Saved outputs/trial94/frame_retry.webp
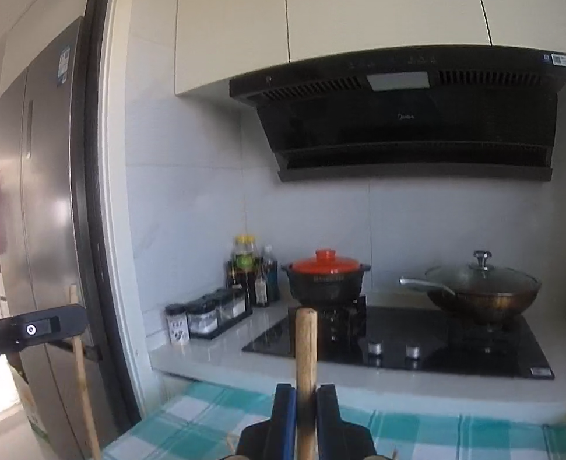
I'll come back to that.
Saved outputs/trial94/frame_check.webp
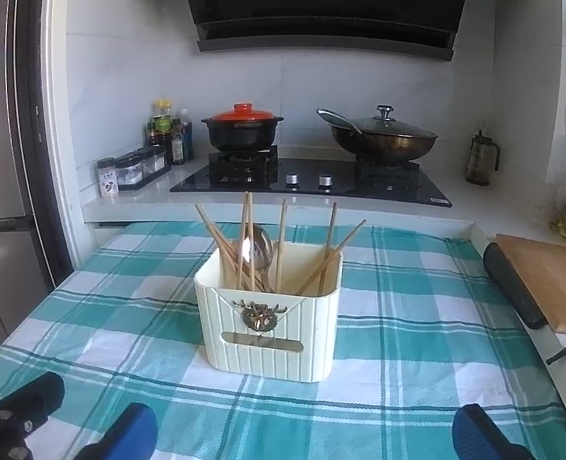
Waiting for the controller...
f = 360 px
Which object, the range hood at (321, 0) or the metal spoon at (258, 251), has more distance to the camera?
range hood
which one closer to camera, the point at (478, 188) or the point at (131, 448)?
point at (131, 448)
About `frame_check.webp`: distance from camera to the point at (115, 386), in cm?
38.8
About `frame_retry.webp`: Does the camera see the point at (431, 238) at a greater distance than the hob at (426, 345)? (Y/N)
Y
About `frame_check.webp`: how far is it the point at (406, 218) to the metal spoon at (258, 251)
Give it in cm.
45.6
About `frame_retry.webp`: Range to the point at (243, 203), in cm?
137.1
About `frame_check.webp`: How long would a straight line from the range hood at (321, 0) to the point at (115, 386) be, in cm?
116.1
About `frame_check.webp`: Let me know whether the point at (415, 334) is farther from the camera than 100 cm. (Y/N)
N
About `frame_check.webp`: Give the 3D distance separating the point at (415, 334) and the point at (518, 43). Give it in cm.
103.6
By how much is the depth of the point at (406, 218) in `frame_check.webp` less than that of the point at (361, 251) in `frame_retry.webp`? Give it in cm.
41.2
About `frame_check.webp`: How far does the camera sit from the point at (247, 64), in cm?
125.2
